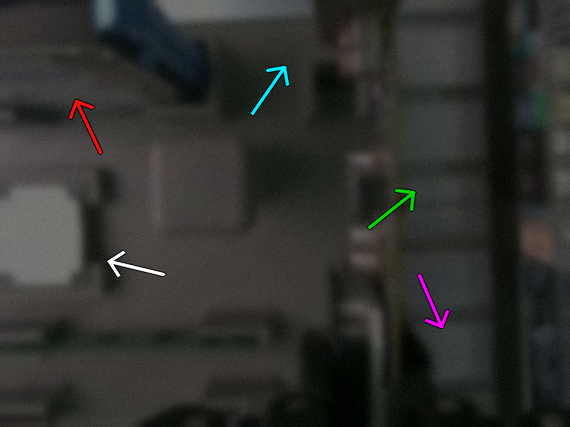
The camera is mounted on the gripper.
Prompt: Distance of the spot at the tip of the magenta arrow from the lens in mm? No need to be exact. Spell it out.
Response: three hundred twenty-two millimetres

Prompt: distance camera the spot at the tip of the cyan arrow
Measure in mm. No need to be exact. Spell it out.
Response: three hundred ten millimetres

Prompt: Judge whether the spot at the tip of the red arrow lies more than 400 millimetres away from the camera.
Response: no

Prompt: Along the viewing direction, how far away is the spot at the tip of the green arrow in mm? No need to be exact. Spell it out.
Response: three hundred seventeen millimetres

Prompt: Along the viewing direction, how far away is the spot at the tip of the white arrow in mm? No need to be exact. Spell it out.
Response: three hundred nineteen millimetres

